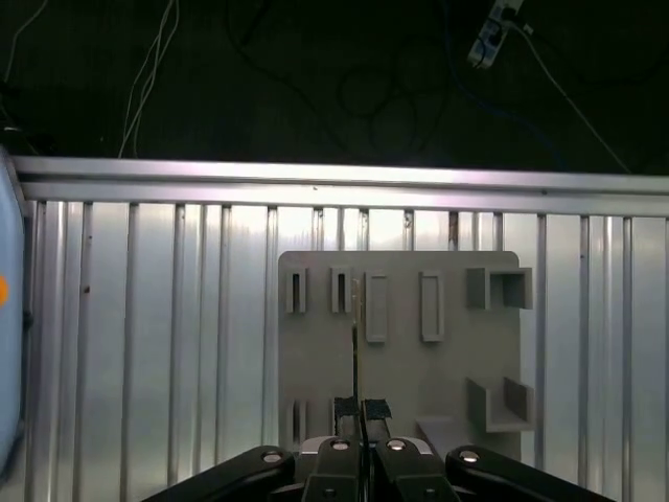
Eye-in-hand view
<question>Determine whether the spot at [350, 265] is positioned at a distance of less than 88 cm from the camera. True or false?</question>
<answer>True.</answer>
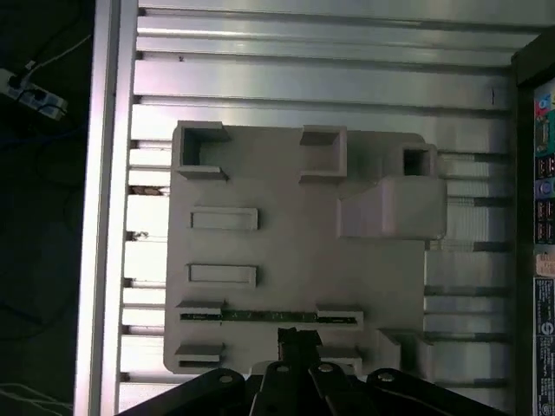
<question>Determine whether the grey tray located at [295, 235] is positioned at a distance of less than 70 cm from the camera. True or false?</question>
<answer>True.</answer>
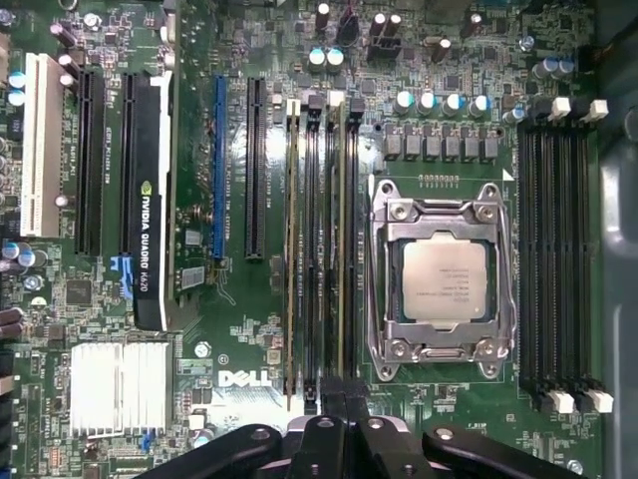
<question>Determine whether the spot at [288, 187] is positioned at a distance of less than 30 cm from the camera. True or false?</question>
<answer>True.</answer>
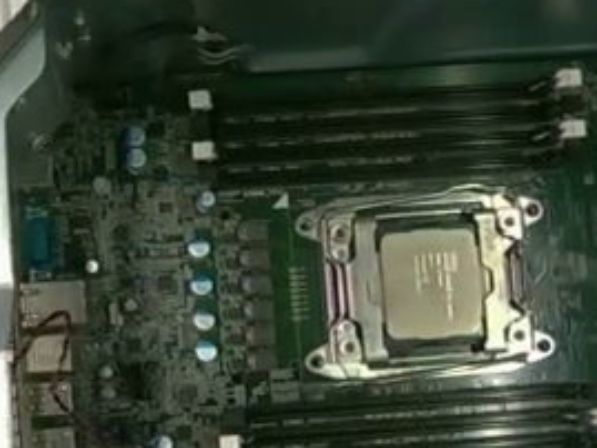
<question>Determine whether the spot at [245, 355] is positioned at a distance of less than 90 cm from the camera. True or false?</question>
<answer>True.</answer>
